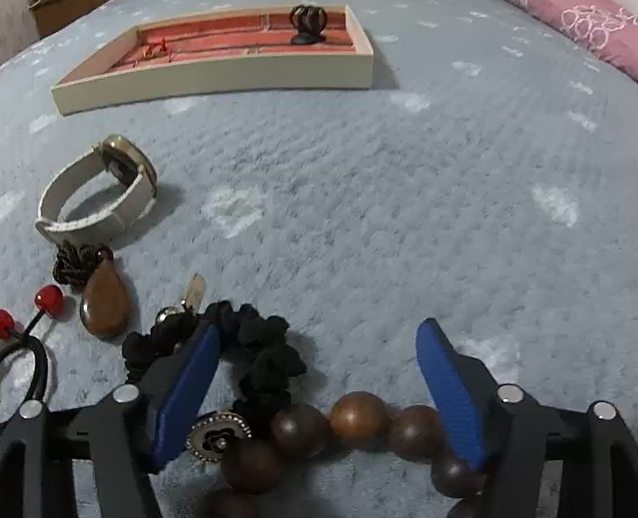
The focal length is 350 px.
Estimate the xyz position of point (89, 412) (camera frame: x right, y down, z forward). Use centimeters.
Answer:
(-5.3, 3.7, 6.4)

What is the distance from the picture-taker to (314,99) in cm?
27.2

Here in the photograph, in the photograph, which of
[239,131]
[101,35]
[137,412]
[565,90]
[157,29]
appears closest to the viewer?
[137,412]

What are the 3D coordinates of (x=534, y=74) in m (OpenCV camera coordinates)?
(0.277, -0.228, 0.343)

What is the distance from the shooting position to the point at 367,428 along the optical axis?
10.1cm

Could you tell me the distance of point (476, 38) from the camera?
439 millimetres

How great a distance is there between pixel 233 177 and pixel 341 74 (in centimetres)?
14.7

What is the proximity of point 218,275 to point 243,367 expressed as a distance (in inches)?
1.92

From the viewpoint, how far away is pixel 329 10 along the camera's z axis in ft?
1.35

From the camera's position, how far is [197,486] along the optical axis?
0.317ft

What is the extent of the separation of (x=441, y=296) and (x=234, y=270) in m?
0.09

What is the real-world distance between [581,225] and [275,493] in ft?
0.70

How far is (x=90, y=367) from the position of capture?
0.403 feet

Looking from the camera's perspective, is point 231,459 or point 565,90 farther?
point 565,90

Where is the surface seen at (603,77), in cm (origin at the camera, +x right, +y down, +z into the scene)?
(48.5, -29.2, 39.0)

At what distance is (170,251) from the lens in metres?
0.17

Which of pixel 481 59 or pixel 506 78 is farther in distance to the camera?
pixel 481 59

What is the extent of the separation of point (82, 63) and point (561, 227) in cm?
49.1

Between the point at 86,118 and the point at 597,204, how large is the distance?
444 mm

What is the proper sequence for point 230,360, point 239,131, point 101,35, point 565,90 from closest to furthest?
1. point 230,360
2. point 239,131
3. point 565,90
4. point 101,35

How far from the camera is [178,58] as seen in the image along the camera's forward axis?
0.35 metres

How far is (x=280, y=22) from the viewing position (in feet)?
1.39
